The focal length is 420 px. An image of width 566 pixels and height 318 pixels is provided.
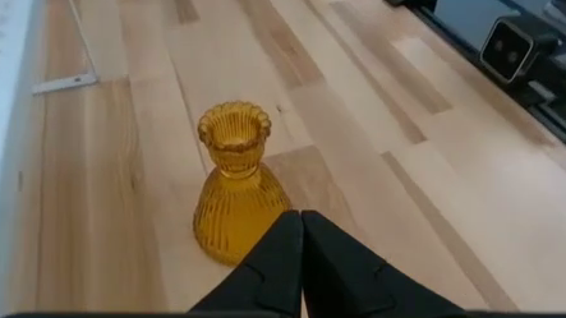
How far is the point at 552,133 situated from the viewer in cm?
35.2

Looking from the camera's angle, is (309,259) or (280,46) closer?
(309,259)

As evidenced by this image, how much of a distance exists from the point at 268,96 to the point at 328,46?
10.5 cm

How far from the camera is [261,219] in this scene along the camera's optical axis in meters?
0.258

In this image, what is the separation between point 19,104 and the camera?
0.552ft

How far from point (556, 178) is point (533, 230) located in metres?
0.059

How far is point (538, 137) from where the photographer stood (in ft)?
1.150

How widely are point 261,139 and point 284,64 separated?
214 mm

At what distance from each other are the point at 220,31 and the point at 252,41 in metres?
0.045

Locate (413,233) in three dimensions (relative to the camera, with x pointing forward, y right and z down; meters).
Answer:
(0.286, 0.089, 0.051)

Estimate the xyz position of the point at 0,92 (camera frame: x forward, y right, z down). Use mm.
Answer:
(166, -118, -28)

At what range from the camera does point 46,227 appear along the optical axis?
0.946 feet

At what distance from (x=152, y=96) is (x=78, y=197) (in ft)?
0.413

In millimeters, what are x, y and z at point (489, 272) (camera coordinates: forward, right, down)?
(267, 131, 72)

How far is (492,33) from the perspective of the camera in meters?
0.382

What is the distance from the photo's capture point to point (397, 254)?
10.81 inches

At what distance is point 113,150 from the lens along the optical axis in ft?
1.122

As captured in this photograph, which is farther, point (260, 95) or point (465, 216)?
point (260, 95)

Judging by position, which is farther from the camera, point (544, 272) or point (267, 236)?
point (544, 272)

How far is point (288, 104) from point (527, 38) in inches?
8.22

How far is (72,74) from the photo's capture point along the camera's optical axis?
418 mm

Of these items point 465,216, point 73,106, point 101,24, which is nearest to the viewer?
point 465,216

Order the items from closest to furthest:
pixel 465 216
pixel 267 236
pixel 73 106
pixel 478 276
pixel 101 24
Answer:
pixel 267 236 → pixel 478 276 → pixel 465 216 → pixel 73 106 → pixel 101 24
